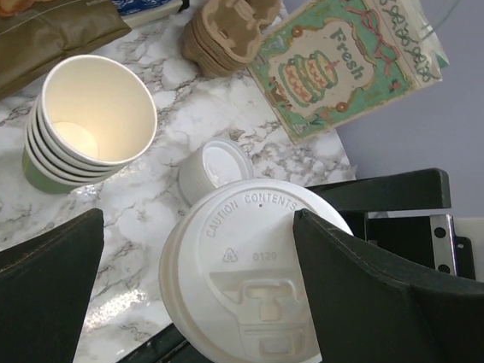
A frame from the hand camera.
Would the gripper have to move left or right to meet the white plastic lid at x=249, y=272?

My answer: right.

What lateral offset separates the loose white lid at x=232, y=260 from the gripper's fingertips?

About 0.015 m right.

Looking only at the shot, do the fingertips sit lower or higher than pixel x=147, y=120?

In the shot, the fingertips appear lower than pixel x=147, y=120.

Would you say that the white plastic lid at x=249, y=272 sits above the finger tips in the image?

No.

